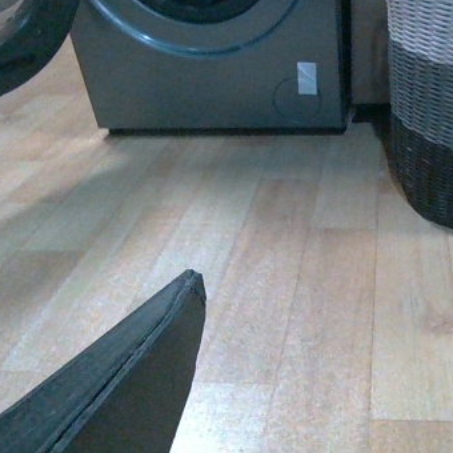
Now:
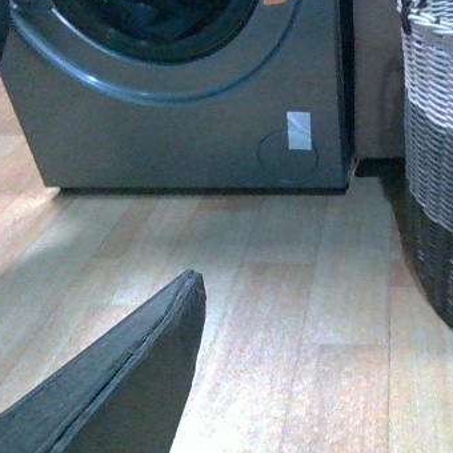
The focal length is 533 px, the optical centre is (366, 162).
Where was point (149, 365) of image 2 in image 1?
on the gripper
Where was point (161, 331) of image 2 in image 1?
on the gripper
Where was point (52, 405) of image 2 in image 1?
on the gripper
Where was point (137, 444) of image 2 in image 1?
on the gripper
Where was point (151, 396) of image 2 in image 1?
on the gripper
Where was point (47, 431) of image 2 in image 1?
on the gripper
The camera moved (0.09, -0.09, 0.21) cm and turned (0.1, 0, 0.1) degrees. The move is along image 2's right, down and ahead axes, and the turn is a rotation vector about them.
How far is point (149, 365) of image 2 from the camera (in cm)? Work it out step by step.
Same point in image 1: it moves with the camera, so can't triangulate
Estimated depth ≈ 8.0 cm
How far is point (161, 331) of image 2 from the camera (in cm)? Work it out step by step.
Same point in image 1: it moves with the camera, so can't triangulate
Estimated depth ≈ 8.3 cm
